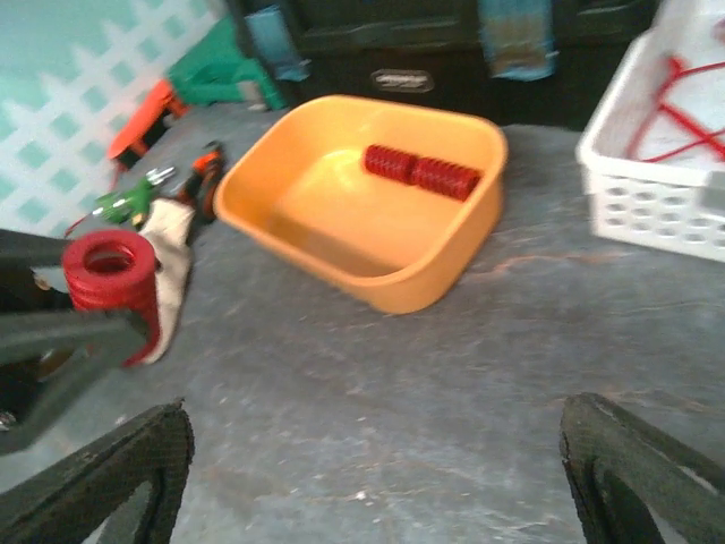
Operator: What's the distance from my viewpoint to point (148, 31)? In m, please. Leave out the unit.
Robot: 0.678
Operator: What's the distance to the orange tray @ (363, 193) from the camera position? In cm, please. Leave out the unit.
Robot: 42.4
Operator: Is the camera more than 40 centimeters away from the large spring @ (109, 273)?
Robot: no
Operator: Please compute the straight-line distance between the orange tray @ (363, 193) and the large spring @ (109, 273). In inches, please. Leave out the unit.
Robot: 11.3
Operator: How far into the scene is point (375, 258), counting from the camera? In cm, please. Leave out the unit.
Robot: 37.3
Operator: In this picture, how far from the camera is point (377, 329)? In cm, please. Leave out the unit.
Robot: 33.5
